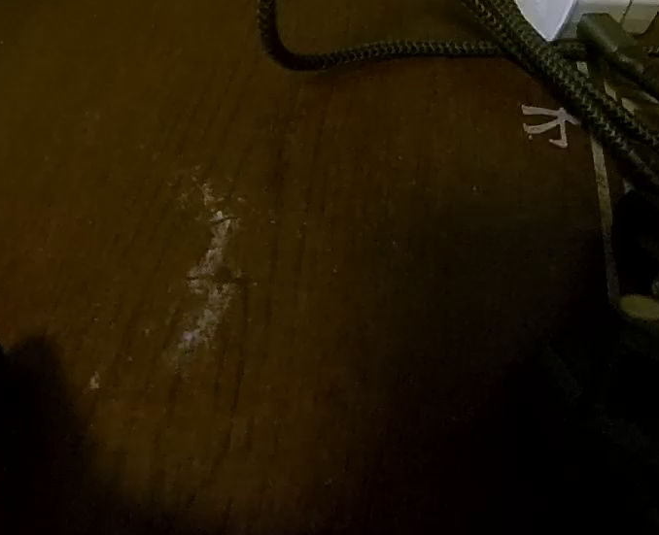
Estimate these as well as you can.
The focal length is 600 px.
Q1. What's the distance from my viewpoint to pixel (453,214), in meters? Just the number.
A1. 0.162

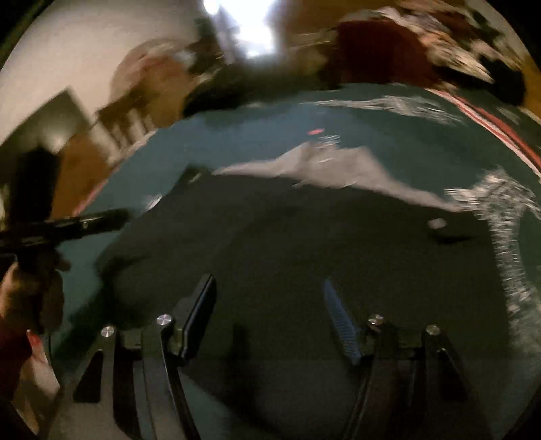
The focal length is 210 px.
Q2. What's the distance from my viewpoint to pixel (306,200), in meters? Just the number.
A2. 0.219

